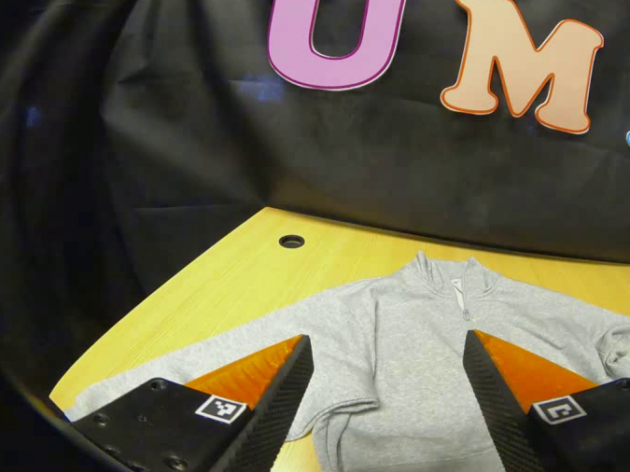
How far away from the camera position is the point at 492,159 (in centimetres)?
48.1

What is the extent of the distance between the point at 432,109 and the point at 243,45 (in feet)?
1.44

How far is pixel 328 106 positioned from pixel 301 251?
32.3 cm

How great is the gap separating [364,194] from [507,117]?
34.4 cm

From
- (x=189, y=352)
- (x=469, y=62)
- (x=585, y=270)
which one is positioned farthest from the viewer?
(x=585, y=270)

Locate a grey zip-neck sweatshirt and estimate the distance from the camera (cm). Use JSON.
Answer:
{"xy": [411, 372], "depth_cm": 31.6}

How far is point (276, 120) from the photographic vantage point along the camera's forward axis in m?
0.59

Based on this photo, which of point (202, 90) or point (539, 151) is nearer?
point (539, 151)

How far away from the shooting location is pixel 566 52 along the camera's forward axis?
0.989 feet

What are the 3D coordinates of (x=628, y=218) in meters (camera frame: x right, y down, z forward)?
(0.701, -0.024, 0.397)

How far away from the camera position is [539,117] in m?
0.40

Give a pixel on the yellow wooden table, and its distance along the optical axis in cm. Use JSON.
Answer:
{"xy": [233, 279], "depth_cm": 48.1}

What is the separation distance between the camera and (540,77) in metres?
0.35

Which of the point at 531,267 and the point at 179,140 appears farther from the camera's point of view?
the point at 179,140

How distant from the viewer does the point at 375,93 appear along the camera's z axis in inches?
19.36

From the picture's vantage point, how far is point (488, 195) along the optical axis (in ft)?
1.71

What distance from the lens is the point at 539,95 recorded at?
374 mm

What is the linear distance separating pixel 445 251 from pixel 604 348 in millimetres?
390

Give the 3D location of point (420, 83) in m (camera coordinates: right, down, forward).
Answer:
(0.177, -0.316, 0.451)
